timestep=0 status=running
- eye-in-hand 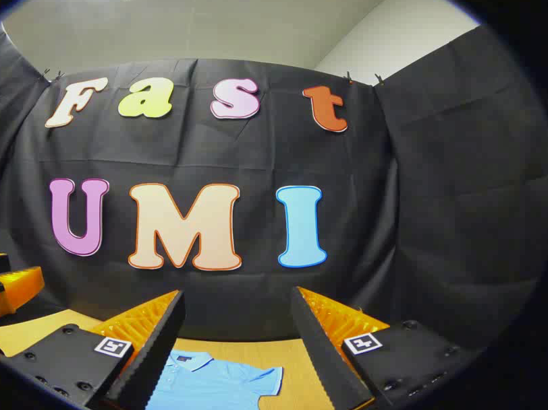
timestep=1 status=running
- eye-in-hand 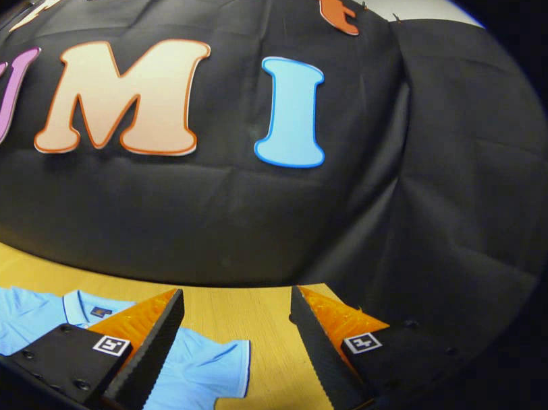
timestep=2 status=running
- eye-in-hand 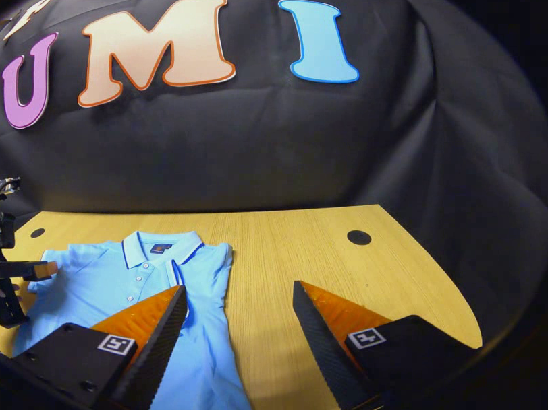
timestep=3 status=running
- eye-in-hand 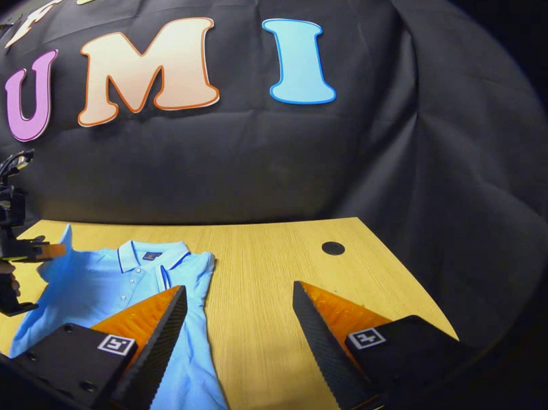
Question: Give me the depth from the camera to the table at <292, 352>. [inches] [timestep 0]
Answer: 21.6 inches

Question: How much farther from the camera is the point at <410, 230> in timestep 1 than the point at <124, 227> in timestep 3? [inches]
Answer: 4.3 inches

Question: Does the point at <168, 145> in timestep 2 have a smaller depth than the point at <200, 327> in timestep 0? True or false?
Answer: true

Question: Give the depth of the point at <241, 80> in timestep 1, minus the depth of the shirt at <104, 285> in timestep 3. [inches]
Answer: 3.3 inches

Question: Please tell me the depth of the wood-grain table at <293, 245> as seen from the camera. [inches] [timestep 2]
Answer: 16.3 inches

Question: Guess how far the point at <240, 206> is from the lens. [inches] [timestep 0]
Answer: 26.6 inches

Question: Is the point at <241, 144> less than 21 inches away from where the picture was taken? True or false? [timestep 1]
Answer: true

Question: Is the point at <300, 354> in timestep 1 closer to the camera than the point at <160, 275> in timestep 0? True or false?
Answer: true

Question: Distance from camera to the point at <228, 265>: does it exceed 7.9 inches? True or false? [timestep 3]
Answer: true

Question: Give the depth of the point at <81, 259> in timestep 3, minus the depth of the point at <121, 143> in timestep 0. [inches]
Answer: -9.8 inches

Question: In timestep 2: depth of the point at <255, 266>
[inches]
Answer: 14.0 inches

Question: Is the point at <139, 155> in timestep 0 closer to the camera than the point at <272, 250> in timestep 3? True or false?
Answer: false

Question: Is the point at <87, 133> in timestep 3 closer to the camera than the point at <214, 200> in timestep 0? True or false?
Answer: true

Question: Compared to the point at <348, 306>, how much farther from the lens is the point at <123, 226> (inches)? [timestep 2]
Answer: 12.9 inches

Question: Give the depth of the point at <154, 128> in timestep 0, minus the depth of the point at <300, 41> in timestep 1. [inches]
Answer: 9.2 inches

